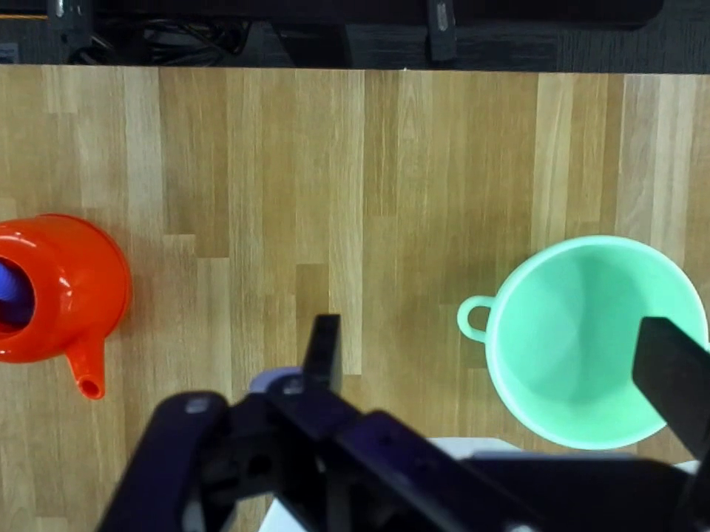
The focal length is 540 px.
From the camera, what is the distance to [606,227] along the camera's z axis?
0.427 m

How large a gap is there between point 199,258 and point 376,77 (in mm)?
204

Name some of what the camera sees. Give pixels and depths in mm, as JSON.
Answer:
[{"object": "bowl", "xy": [568, 347], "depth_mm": 434}]

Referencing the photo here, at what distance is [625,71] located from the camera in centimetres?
116.2

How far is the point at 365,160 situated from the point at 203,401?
0.346 metres

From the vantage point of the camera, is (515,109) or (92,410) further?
(92,410)

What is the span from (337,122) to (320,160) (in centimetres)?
3.3

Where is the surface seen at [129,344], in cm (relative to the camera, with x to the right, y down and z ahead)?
(-18.7, 6.6, 46.5)

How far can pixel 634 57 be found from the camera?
115.9 cm

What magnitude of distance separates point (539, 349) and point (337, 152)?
9.04 inches

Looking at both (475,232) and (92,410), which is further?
(92,410)

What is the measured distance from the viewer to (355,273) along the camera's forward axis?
0.445 meters

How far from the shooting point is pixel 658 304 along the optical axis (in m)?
0.406

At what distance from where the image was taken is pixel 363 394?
17.92 inches

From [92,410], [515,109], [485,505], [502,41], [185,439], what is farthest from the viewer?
[502,41]

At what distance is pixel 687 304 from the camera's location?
37.6 cm

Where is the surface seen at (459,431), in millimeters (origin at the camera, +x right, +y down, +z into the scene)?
(89, 140, 453)

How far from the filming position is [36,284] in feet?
1.236
